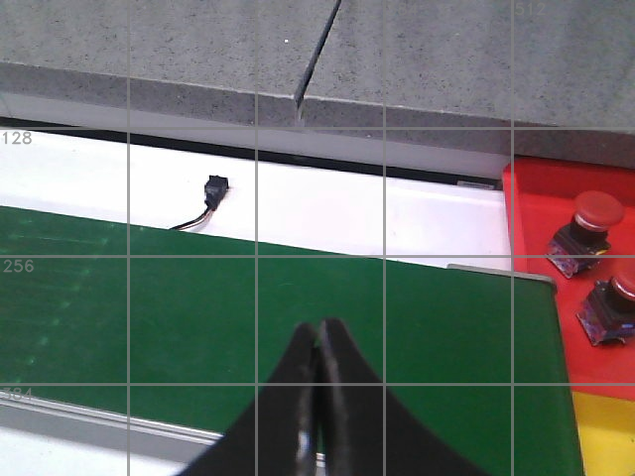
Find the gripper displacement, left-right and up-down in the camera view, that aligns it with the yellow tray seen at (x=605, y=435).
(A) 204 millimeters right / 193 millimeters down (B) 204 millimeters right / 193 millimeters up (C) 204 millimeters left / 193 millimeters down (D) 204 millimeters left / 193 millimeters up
A

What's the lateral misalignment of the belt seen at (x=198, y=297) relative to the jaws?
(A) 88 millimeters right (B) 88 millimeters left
B

